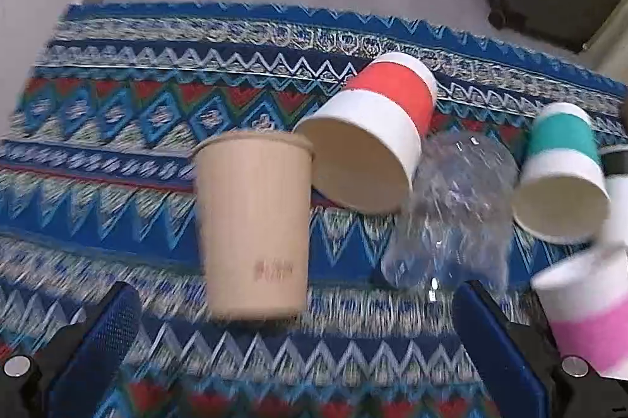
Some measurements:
Not the length, the width: how wide is the plain brown paper cup @ (254,178)? Answer in m. Roughly is fine. 0.06
How far from the camera would you say the plain brown paper cup @ (254,178) is? Answer in m. Roughly is fine. 0.19
So how long's the plain brown paper cup @ (254,178)? Answer in m. Roughly is fine. 0.09
The teal-banded cup @ (558,200) is how far from the camera? Answer in m. Roughly is fine. 0.22
